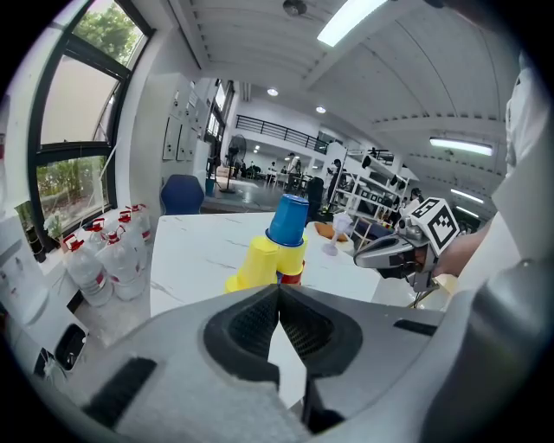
Query: Looking at this photo, is pixel (198, 187) farther from the camera than pixel (357, 191)? Reply YES or NO.
Result: NO
Query: Is it pixel (176, 119) or pixel (338, 210) that's closer to the camera? Reply in plain English.
Result: In the depth comparison of pixel (176, 119) and pixel (338, 210), the closer one is pixel (176, 119).
Query: Please identify which of pixel (331, 292) and pixel (319, 148) is nearest the camera. Reply in plain English.
Result: Measured from the camera, the closer of pixel (331, 292) and pixel (319, 148) is pixel (331, 292).
Query: Estimate how far from the lens pixel (254, 219) is. (in m) Reply in plain English.
Result: In this image, the depth of pixel (254, 219) is roughly 0.70 metres.
